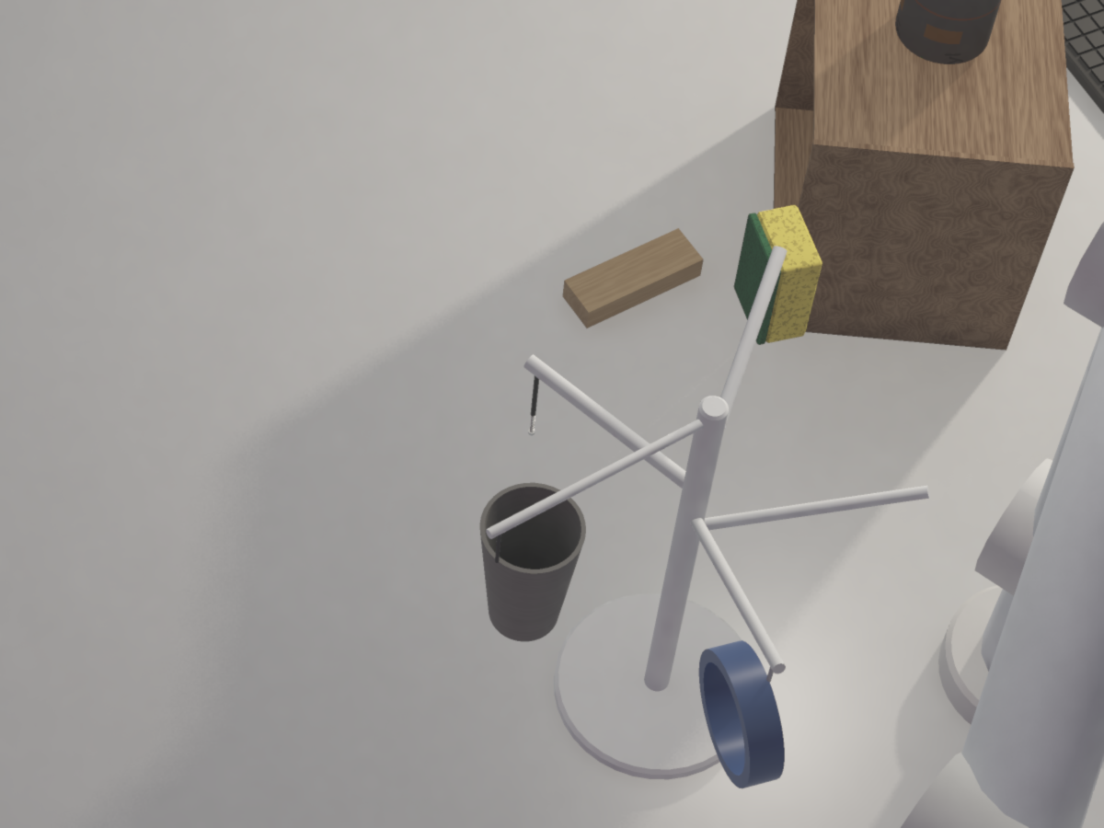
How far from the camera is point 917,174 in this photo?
1905mm

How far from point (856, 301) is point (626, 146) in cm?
27.8

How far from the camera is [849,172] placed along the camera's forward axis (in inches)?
75.15

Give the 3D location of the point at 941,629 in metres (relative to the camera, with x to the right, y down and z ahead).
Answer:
(0.308, 0.170, 1.928)

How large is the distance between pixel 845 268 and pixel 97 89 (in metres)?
0.695

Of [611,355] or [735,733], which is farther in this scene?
[611,355]

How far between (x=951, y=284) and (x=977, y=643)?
314mm

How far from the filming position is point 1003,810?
1.339 metres

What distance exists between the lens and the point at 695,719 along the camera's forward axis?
1.854 metres

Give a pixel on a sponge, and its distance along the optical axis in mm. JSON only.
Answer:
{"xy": [791, 275], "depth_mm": 1688}

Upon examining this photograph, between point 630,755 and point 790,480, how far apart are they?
294 mm

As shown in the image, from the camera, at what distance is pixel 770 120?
2217mm

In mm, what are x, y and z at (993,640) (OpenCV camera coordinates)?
(334, 172, 1848)

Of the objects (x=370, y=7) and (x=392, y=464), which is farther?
(x=370, y=7)

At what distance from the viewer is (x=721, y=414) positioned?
1560mm

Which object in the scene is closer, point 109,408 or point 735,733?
point 735,733

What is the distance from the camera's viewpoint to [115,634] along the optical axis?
187.9cm

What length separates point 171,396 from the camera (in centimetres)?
200.6
